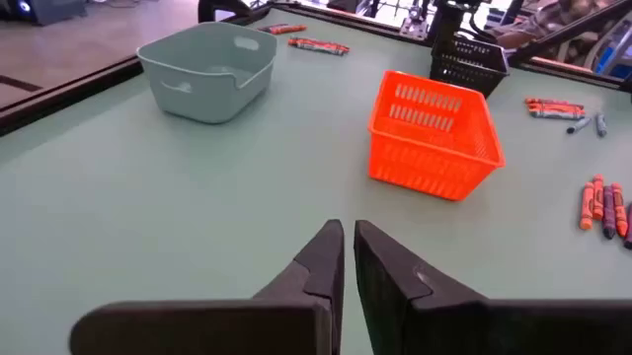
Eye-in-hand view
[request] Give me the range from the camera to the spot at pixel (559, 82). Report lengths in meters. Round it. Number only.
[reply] 0.66
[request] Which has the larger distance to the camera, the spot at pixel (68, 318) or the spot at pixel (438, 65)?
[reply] spot at pixel (438, 65)
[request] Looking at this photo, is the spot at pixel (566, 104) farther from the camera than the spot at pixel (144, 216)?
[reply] Yep.
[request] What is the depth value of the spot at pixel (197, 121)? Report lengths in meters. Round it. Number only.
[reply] 0.36
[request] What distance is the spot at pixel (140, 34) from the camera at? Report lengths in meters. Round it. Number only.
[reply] 2.45
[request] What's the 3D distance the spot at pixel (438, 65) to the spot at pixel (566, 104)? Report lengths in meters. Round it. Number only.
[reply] 0.25
